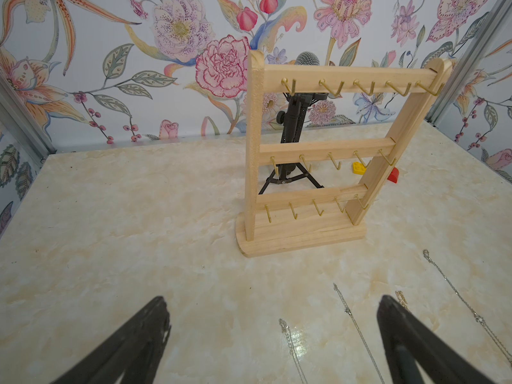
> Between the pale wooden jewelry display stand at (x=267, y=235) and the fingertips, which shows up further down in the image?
The fingertips are further down in the image.
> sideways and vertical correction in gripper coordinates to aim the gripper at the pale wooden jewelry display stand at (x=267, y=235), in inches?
Move 0.5 inches to the left and 6.2 inches down.
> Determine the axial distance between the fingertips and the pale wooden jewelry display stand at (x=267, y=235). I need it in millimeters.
Something like 245 millimeters.
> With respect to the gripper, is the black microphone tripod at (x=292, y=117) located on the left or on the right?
Hmm, right.
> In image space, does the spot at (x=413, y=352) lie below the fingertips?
Yes.
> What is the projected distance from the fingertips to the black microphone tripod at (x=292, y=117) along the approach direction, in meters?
I'd say 0.314 meters.
